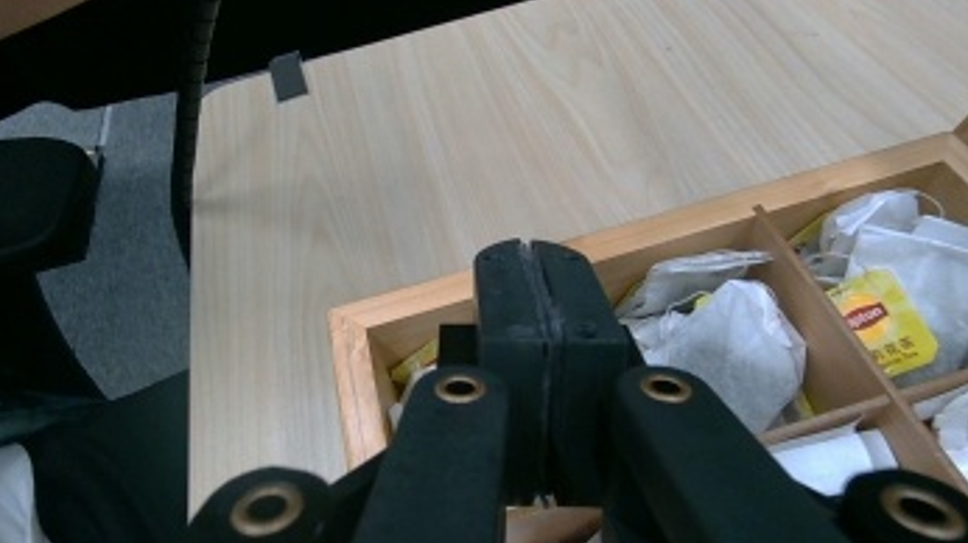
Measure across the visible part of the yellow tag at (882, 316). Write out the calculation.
Actual size ~ 3.1 cm
Edges: (858, 279), (916, 367)
Size in the image = sqrt((916 - 858)**2 + (367 - 279)**2) = 105 px
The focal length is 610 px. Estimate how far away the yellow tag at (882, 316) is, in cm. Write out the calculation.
Distance from the camera = focal length * actual size / size in the image = 610 * 3.1 / 105 = 18.0 cm
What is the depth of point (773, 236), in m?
0.198
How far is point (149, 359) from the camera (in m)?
1.025
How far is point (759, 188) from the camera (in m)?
0.210
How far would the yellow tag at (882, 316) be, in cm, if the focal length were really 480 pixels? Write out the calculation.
Distance from the camera = focal length * actual size / size in the image = 480 * 3.1 / 105 = 14.2 cm
